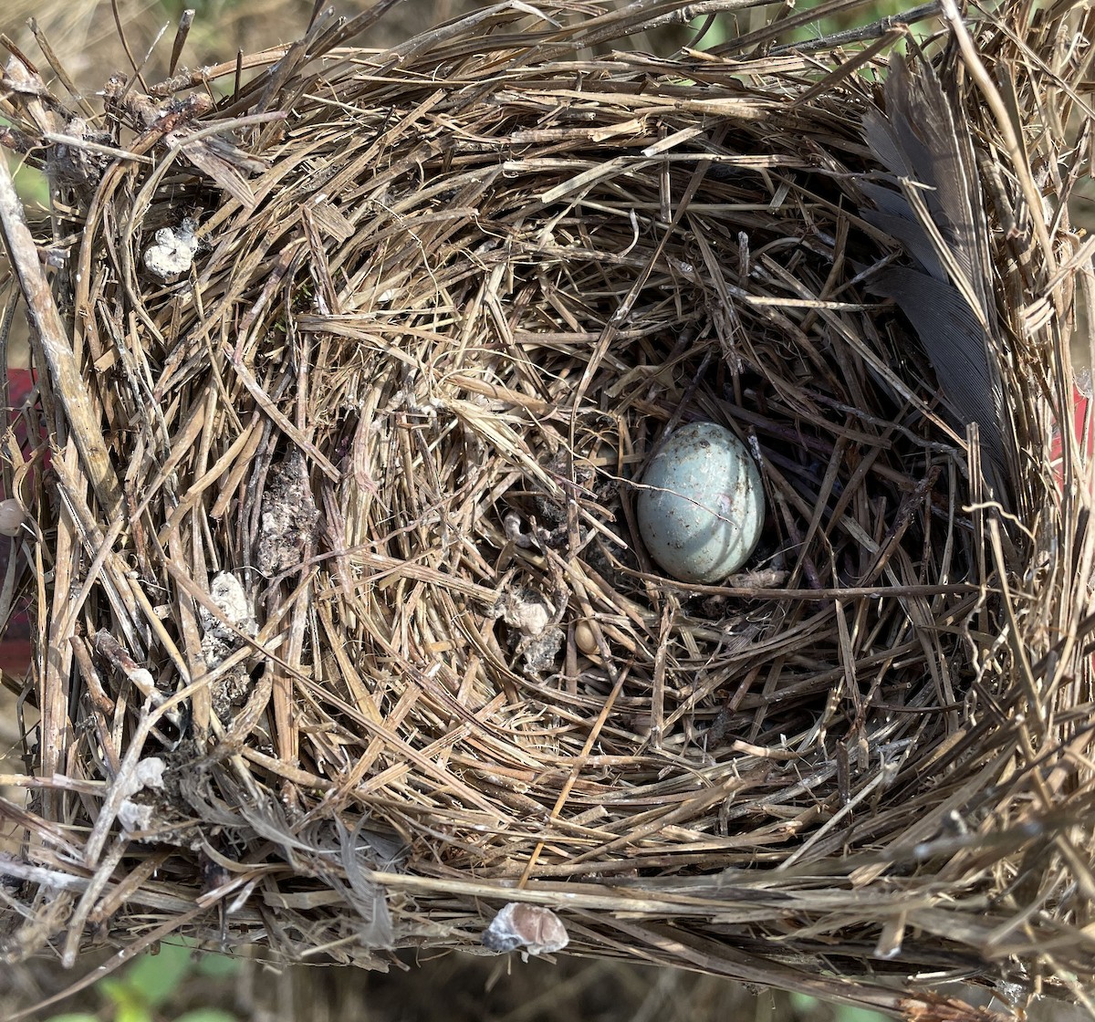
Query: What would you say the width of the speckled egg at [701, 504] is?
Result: Around 0.016 meters across.
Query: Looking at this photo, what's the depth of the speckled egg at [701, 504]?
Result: Somewhere near 0.153 meters.
